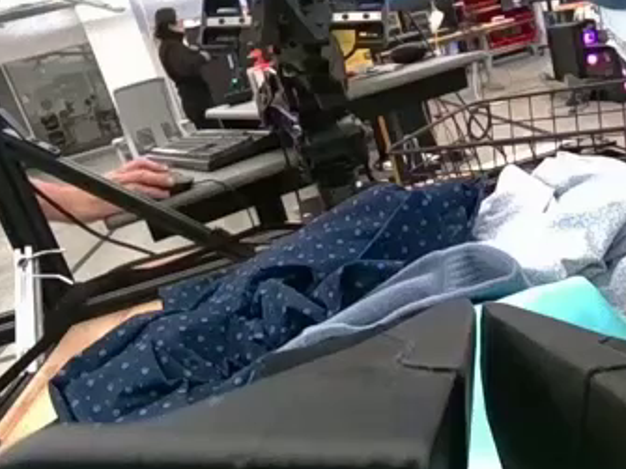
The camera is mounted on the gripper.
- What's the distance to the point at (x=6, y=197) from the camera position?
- 75.4 centimeters.
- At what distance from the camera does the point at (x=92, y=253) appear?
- I'd say 85.4 centimeters.
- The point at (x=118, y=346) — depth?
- It's roughly 34.6 centimeters from the lens.
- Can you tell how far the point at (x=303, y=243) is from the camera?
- 43.9 centimeters from the camera.
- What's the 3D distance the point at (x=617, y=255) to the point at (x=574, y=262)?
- About 5.0 centimeters apart.
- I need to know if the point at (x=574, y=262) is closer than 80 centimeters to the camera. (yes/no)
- Yes.
